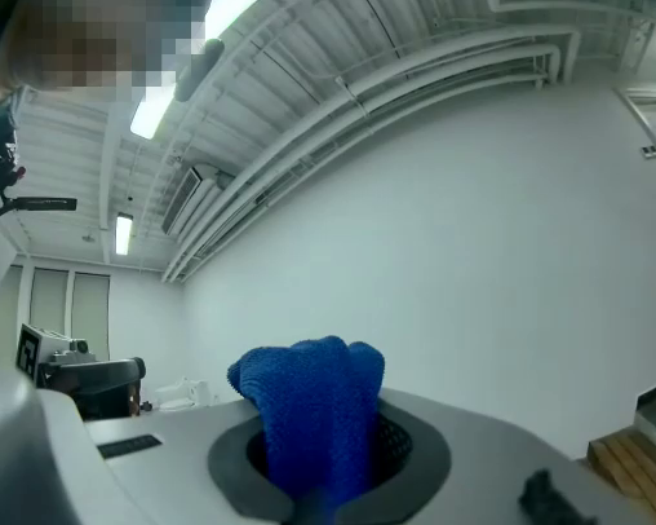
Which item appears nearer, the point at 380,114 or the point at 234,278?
the point at 380,114

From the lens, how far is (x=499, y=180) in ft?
2.899

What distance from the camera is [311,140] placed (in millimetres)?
1365

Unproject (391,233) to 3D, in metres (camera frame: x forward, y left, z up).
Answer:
(1.240, -0.415, 0.195)

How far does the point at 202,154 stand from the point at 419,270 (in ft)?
6.955

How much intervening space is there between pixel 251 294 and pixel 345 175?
1.524 m

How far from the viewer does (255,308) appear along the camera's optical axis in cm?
195.9

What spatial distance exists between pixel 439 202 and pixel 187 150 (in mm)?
2135

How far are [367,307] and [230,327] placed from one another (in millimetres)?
1843

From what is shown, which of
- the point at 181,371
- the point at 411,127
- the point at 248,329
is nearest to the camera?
the point at 411,127

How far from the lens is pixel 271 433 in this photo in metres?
0.057

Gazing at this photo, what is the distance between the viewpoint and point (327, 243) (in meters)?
1.547

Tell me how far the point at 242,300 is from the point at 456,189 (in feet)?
7.435

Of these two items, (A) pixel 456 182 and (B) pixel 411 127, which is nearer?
(A) pixel 456 182

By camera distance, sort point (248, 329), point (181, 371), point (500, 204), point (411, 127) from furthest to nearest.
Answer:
point (181, 371), point (248, 329), point (411, 127), point (500, 204)

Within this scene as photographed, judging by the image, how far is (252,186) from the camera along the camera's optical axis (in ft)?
5.639

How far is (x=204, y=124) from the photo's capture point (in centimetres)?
134.2

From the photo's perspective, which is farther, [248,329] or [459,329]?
[248,329]

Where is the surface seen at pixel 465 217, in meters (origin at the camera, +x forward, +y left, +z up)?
(0.979, -0.785, 0.274)

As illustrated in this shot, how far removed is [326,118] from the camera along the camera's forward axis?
56.85 inches

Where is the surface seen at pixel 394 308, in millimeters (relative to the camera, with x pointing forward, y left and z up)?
(1129, -407, -276)

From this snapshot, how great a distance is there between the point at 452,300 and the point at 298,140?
1.726 m

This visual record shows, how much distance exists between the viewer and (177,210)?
74.20 inches
